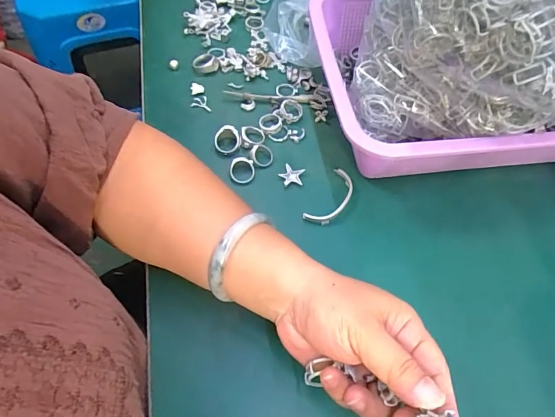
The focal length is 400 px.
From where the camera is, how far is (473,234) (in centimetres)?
37.0

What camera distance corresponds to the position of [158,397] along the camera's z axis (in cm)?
29.1

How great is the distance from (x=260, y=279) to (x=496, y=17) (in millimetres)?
226

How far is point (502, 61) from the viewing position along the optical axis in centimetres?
26.2

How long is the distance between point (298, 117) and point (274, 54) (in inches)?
3.76

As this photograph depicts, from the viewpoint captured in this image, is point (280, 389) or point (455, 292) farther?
point (455, 292)

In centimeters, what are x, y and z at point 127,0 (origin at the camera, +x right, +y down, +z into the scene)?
(-32.7, -45.5, 91.3)

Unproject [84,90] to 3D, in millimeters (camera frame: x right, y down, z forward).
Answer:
(-127, -78, 276)

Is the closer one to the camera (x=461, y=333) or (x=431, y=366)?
(x=431, y=366)

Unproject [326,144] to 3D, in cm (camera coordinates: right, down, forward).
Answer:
(5.1, -6.5, 41.2)

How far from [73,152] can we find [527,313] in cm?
37.0

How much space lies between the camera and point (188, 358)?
304 millimetres

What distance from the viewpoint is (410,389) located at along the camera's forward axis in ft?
0.693

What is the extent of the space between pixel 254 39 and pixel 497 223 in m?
0.337

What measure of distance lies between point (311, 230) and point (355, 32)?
0.735 ft

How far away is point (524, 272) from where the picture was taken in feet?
1.151

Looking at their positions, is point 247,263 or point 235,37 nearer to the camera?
point 247,263

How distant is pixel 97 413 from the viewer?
0.700 feet

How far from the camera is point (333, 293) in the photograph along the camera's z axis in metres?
0.241

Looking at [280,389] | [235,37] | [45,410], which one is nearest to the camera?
[45,410]

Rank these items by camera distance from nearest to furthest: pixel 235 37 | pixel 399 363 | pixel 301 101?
pixel 399 363, pixel 301 101, pixel 235 37

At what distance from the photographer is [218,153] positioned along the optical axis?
39.5cm

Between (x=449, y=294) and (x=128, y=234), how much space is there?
26.7 cm
